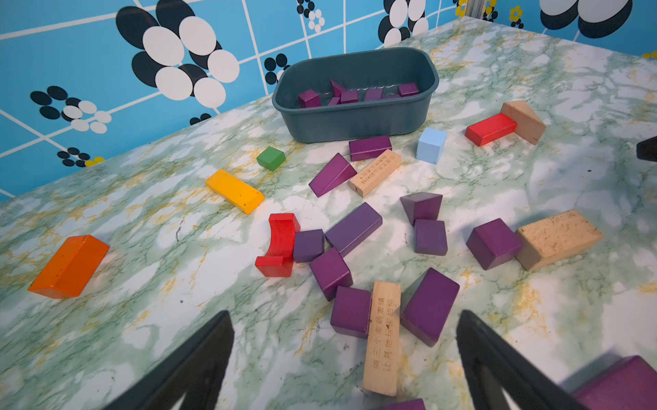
Input: Looking at the front of a transparency of this image, is the yellow bar located at (245, 197) on the right or left of the light-blue cube located at (432, 138)?
Output: Left.
Input: Would moving the light-blue cube located at (432, 138) leftward in the camera view bring it horizontally closer to the yellow bar located at (245, 197)?
Output: Yes.
